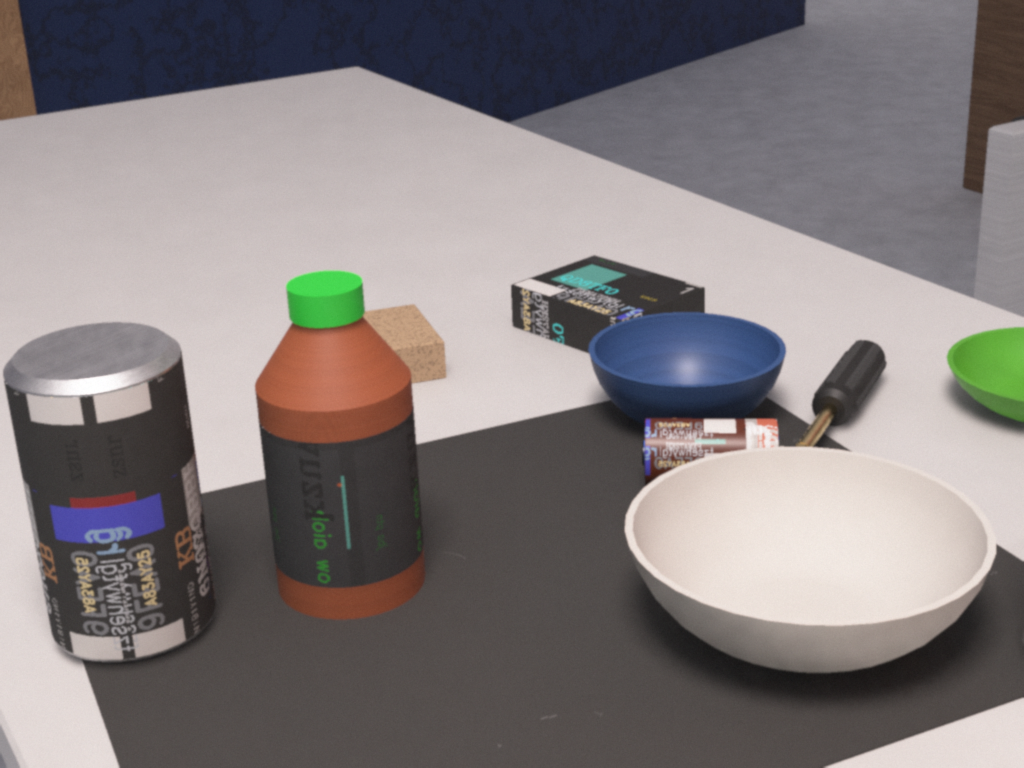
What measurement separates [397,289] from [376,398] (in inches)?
15.87

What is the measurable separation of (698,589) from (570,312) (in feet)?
0.949

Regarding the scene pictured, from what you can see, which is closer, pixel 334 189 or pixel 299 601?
pixel 299 601

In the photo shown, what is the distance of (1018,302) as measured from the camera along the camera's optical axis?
75.21 inches

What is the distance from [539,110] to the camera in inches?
172.65

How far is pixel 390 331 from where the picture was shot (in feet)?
2.792

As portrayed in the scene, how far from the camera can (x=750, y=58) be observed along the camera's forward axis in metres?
4.967

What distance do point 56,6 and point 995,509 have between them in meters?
2.784

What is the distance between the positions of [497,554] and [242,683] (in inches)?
5.26

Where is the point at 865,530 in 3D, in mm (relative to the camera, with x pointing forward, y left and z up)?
(632, -148, -61)

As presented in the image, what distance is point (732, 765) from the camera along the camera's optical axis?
521 millimetres

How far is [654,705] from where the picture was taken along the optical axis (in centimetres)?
55.5

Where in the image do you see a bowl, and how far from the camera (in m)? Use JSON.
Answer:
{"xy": [809, 555], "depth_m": 0.635}

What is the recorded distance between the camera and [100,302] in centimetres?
98.2

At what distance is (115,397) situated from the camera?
547 mm

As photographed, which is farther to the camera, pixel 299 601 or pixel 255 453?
pixel 255 453

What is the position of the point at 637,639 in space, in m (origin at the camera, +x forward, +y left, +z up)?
(0.595, -0.050, -0.101)

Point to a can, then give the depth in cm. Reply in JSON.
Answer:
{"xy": [112, 489], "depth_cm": 55.9}

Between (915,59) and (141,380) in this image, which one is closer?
(141,380)
